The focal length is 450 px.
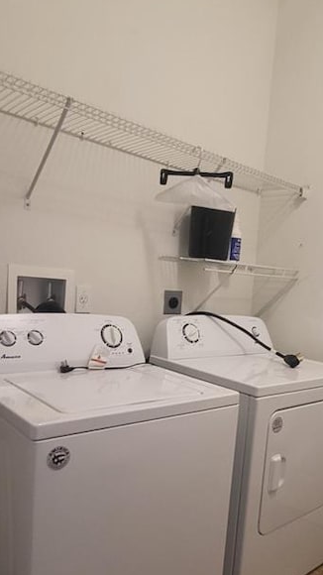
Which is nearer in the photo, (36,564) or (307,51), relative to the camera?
(36,564)

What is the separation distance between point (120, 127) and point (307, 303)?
1180 millimetres

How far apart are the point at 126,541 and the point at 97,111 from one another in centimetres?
133

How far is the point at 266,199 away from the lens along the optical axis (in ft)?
8.24

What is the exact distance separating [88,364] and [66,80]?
1.03 meters

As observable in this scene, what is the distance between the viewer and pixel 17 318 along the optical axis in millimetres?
1553

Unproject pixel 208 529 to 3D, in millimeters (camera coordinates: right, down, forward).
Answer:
(144, 742, 1290)

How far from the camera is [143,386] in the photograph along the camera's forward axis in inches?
54.5

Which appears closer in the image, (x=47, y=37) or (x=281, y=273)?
(x=47, y=37)

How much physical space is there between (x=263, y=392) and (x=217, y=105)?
1487 millimetres

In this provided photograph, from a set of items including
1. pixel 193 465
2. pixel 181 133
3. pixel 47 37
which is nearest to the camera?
pixel 193 465

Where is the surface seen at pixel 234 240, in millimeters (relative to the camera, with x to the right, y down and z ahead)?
(347, -206, 2128)

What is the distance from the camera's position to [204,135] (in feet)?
7.36

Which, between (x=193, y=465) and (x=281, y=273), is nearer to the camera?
(x=193, y=465)

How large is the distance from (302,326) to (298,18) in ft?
5.12

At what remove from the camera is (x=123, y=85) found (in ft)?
6.43

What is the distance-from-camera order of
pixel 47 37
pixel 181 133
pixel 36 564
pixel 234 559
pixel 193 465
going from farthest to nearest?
pixel 181 133 > pixel 47 37 > pixel 234 559 > pixel 193 465 > pixel 36 564

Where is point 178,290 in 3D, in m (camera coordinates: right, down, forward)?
(0.09, 0.03, 2.17)

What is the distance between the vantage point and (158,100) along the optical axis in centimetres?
206

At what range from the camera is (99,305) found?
1916 millimetres

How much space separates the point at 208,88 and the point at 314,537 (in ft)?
6.77

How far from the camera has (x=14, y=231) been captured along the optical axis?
1700mm

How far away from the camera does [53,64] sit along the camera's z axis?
1.78m
